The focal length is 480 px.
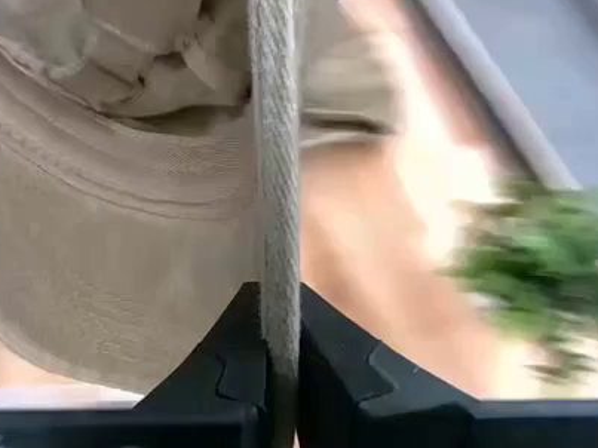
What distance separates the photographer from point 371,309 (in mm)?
503

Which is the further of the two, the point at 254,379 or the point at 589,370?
the point at 589,370

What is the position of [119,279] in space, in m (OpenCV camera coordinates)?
(-0.062, 0.019, 0.160)

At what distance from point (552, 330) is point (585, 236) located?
83mm

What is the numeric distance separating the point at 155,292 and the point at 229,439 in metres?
0.133

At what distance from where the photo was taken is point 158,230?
0.162m

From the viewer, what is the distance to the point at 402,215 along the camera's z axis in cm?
53.6

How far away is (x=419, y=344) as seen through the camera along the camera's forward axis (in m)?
0.496

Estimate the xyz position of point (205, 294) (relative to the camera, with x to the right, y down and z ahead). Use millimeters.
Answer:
(-31, 24, 159)

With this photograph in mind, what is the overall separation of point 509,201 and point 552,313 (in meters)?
0.100

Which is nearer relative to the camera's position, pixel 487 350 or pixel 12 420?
pixel 12 420

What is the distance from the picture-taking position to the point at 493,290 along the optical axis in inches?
16.39

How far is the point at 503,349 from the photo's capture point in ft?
1.645

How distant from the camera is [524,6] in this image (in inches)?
66.61

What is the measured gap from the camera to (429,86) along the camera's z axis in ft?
1.930

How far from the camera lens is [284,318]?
0.081m

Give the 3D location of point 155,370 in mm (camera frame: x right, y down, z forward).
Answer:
(-48, 49, 157)

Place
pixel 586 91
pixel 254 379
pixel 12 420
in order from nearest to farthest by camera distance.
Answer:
pixel 12 420 < pixel 254 379 < pixel 586 91

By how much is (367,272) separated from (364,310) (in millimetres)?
40

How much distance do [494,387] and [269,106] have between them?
488 millimetres

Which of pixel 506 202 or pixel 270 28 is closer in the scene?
pixel 270 28

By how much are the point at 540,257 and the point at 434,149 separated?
194 mm

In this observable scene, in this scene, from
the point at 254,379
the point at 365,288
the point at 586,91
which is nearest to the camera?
the point at 254,379
